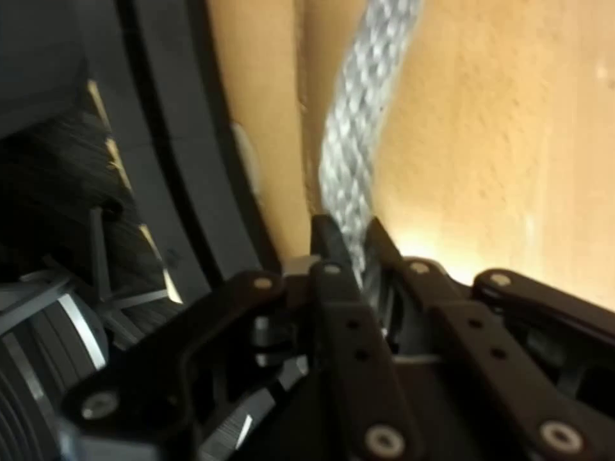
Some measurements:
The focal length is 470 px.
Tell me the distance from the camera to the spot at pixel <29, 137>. About 64.9 in
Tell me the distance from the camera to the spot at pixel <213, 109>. About 8.6 in
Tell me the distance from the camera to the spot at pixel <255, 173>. About 9.5 in
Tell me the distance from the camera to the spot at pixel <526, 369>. About 3.3 in
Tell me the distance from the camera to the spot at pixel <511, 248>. About 10.7 in
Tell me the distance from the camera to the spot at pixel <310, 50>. About 10.3 in
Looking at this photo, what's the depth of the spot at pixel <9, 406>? About 42.7 in
